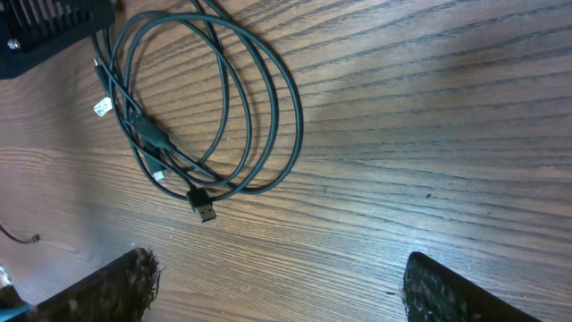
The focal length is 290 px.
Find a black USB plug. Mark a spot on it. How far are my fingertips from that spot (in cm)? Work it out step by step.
Where the fingertips would meet: pixel (282, 265), depth ≈ 9.5 cm
Black USB plug: pixel (197, 196), depth ≈ 23.4 cm
Forward = object depth - fingertip depth = 23.4 - 9.5 = 13.9 cm
Right of the fingertips ≈ -6.9 cm
Down from the fingertips ≈ -0.5 cm
Straight-line distance = sqrt(forward^2 + right^2 + down^2) = sqrt(13.9^2 + (-6.9)^2 + (-0.5)^2) = 15.5 cm
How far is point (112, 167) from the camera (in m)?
0.30
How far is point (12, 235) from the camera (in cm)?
57.1
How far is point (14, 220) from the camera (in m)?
0.53
